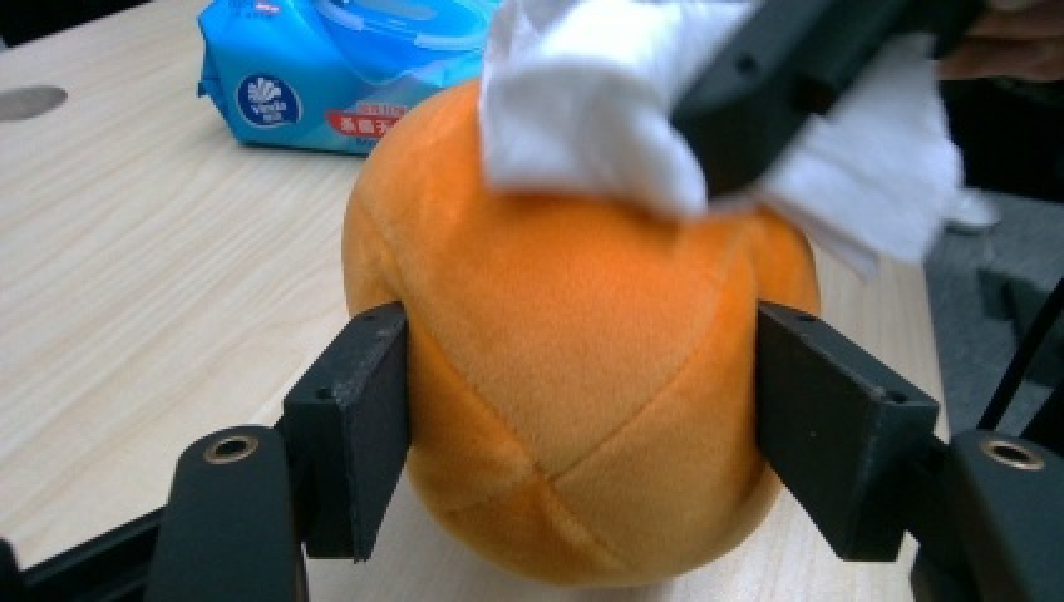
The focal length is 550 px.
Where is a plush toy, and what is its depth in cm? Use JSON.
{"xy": [588, 470], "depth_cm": 7.6}
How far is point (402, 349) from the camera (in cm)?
8.4
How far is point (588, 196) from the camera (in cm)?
7.8
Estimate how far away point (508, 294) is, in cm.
7.8
